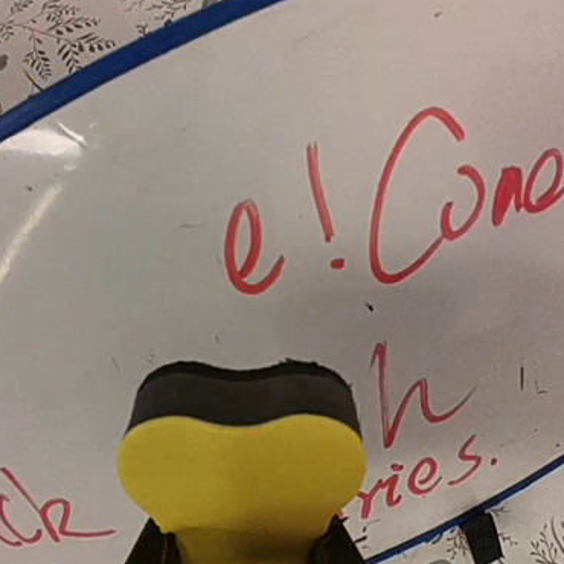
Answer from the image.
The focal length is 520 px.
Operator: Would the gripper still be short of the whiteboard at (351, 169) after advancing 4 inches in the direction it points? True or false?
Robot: false
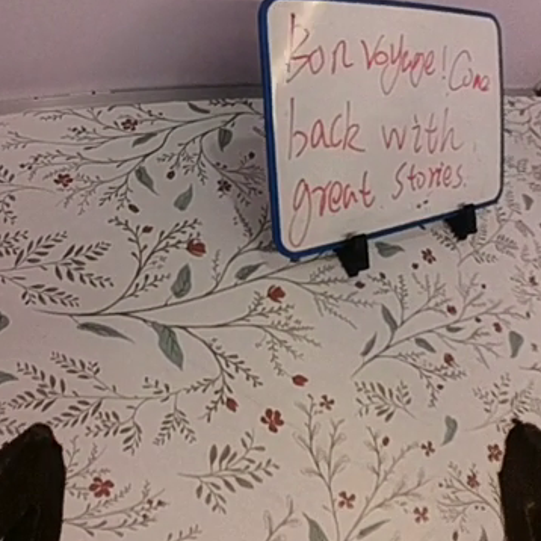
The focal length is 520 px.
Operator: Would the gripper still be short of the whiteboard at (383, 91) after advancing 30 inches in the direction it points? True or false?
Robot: false
